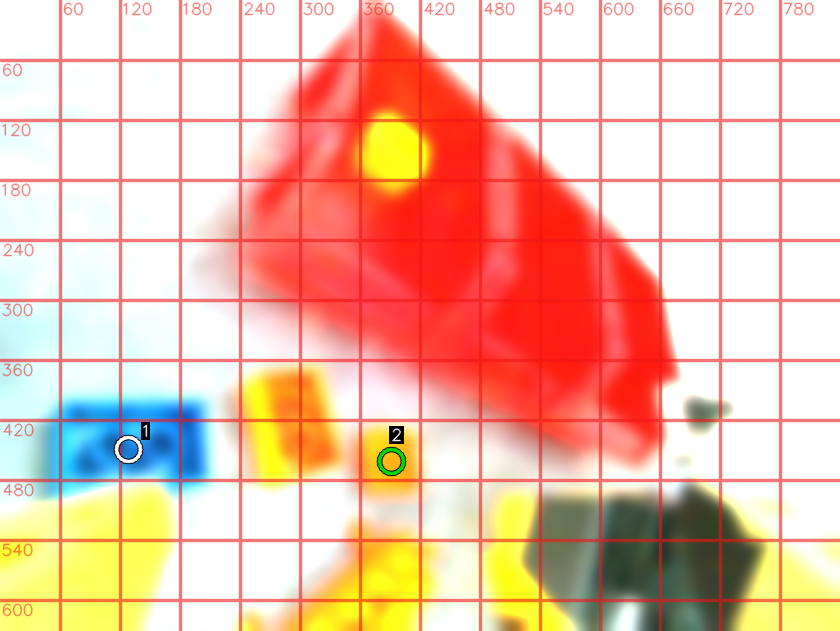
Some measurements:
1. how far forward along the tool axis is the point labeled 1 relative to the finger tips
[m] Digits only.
0.071
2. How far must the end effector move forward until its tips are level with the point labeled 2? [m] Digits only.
0.144
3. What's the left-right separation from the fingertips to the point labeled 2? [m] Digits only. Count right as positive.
-0.015
